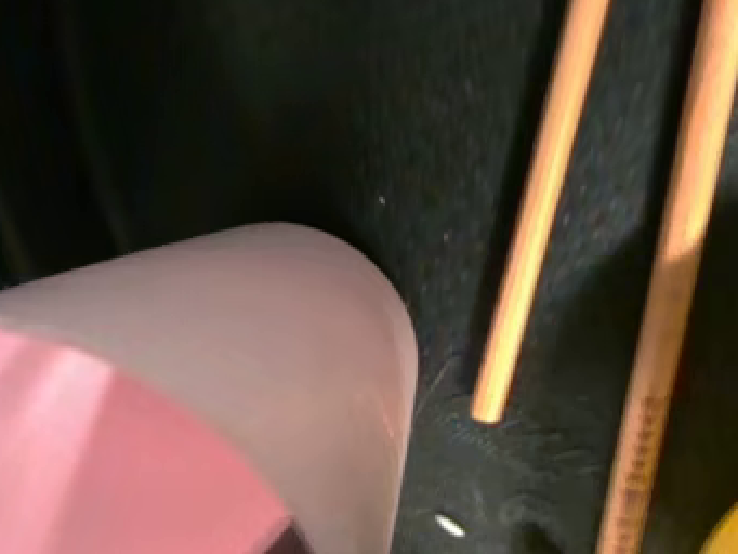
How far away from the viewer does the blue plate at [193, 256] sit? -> This image doesn't seem to have a blue plate in it.
